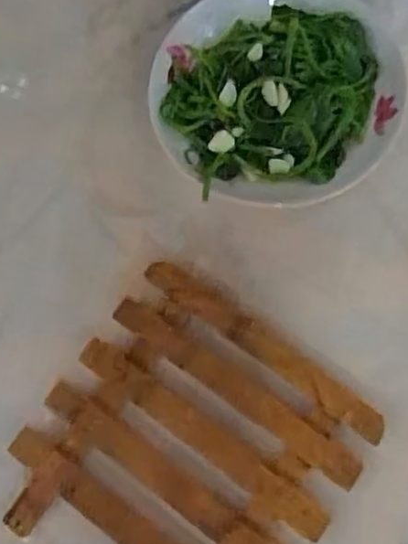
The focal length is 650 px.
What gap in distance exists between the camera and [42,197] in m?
0.467

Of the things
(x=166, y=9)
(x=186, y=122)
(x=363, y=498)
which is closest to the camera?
(x=363, y=498)

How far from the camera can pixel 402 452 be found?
38.8 centimetres

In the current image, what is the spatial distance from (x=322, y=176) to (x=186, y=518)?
0.225 m

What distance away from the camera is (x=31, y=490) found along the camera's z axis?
0.406 m

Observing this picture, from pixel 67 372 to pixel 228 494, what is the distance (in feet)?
0.404

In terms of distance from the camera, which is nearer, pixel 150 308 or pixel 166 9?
pixel 150 308

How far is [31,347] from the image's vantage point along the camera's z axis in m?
0.429

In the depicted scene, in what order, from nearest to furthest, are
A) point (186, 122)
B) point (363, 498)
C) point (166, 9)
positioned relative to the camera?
point (363, 498)
point (186, 122)
point (166, 9)

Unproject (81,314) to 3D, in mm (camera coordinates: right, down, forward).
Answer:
(-78, 26, 428)

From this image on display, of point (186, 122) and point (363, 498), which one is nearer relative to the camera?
point (363, 498)

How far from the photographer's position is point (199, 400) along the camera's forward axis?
1.313ft

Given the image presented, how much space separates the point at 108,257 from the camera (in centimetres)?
43.7

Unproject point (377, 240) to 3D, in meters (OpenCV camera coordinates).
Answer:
(0.116, -0.021, 0.424)

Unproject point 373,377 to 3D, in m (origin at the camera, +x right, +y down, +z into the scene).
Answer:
(0.104, 0.064, 0.396)

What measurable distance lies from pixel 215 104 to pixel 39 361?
19.9 centimetres

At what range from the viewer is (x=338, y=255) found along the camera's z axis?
1.386 feet

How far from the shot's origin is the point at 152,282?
1.389ft

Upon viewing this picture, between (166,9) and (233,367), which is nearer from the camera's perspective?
(233,367)

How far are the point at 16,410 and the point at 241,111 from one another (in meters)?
0.236

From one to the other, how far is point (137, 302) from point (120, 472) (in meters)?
0.101

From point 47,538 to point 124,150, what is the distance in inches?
9.89

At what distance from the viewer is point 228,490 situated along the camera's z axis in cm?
38.7
